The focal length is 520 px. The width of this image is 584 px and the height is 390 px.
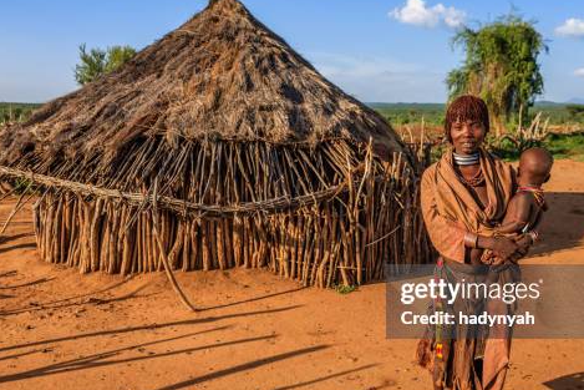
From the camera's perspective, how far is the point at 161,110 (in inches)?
220

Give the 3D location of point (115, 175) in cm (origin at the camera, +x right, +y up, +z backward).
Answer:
(-176, 20, -531)

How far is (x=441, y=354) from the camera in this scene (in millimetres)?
2675

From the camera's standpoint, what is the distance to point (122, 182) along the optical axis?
5231 mm

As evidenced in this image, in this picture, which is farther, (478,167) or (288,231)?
(288,231)

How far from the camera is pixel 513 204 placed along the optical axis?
7.91 feet

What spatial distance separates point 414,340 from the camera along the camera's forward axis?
414 centimetres

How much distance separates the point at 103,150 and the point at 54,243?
3.86 ft

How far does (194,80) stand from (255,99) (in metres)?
0.78

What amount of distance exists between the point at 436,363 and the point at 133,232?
11.7ft

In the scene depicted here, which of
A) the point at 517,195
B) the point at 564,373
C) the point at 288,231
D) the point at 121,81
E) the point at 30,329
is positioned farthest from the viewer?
the point at 121,81

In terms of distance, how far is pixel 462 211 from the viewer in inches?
97.1

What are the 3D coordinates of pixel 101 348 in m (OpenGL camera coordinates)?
(-1.45, -1.17, -4.00)

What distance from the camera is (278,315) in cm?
459

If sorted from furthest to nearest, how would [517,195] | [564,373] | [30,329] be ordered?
[30,329], [564,373], [517,195]

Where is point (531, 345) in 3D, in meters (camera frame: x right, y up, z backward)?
(1.92, -1.21, -4.04)

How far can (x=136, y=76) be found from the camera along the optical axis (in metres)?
6.48

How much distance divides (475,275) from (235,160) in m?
3.27

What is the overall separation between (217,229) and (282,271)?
2.55 ft

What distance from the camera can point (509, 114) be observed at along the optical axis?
2359 centimetres

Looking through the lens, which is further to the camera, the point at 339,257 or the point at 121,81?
the point at 121,81

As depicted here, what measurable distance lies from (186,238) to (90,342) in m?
1.43

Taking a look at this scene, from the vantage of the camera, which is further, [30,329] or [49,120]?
[49,120]
